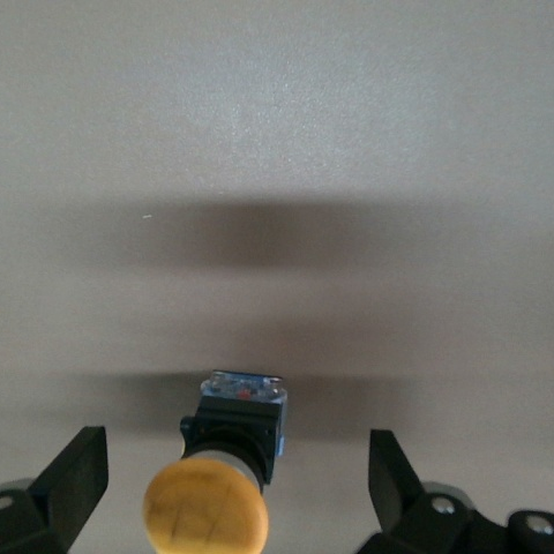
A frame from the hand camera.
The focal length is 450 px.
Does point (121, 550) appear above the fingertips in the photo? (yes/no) no
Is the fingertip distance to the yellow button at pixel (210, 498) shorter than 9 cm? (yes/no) yes
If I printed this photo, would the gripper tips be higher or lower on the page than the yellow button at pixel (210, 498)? higher
